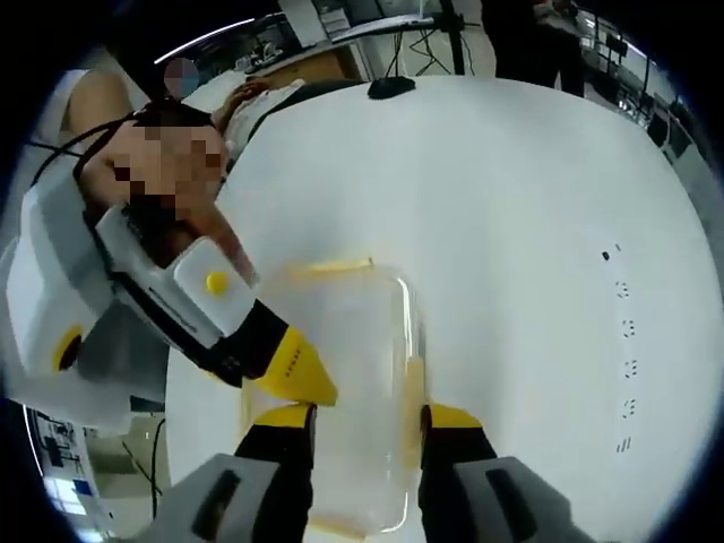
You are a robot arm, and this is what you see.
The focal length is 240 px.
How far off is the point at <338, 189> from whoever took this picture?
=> 280 mm
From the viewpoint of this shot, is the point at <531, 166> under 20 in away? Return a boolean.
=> True
